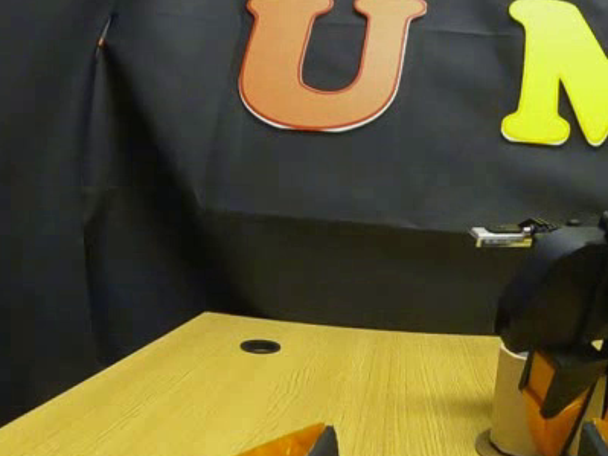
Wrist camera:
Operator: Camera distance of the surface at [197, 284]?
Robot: ~77.8 centimeters
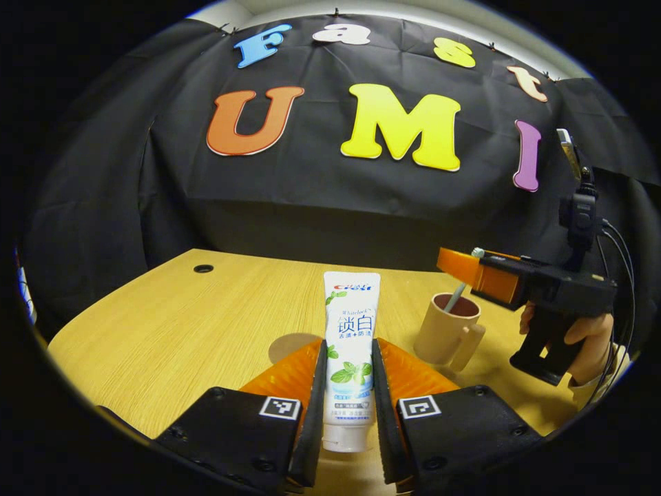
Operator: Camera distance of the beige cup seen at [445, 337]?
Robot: ~23.0 centimeters
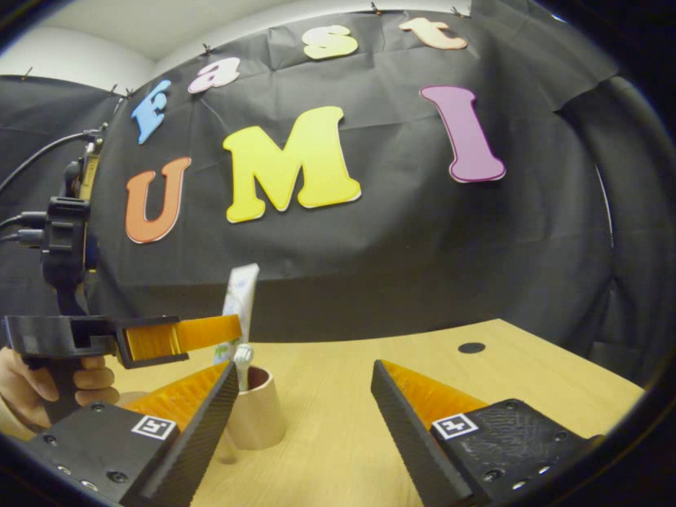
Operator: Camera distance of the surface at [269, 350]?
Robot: ~53.7 centimeters
